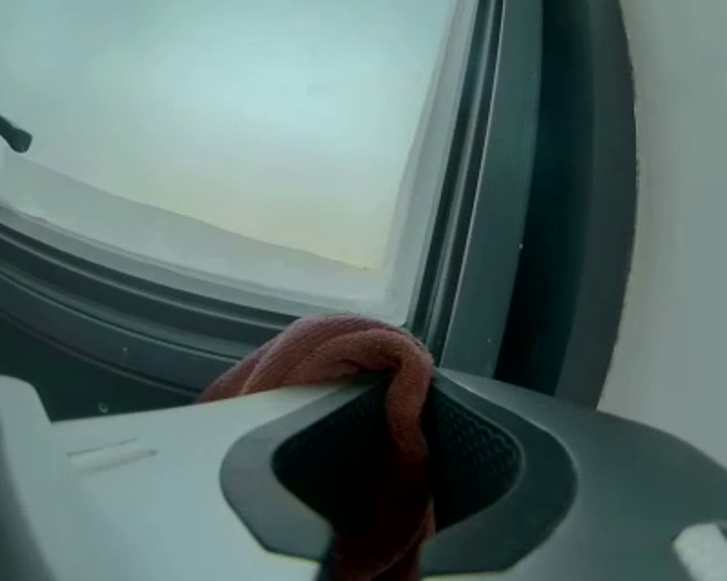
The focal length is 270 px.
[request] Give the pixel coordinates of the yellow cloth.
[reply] Not found.
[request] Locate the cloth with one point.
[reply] (x=407, y=407)
